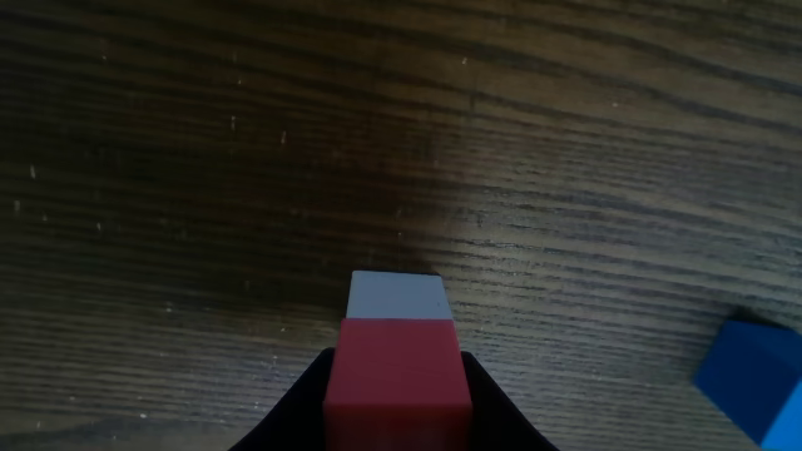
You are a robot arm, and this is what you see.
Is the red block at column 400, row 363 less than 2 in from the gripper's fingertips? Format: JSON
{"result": true}
